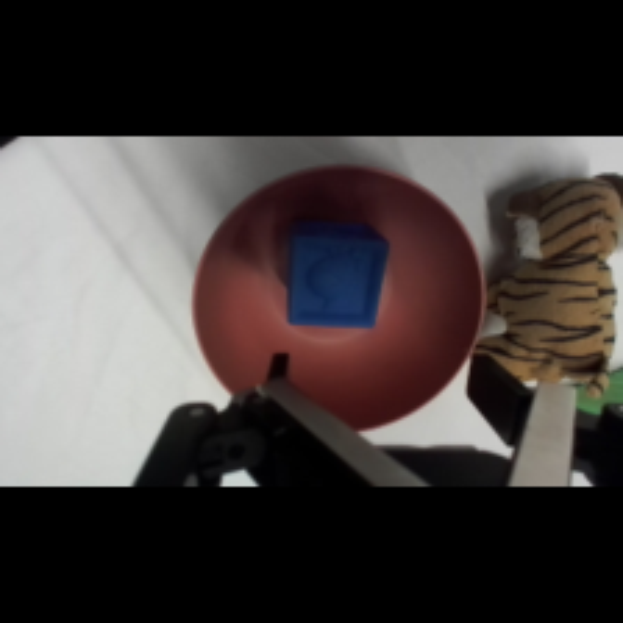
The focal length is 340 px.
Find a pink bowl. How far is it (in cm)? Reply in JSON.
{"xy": [432, 310], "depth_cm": 23.5}
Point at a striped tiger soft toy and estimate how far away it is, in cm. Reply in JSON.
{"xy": [557, 310], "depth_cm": 19.5}
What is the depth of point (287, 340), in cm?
26.6
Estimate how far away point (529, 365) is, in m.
0.219
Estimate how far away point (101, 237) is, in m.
0.237
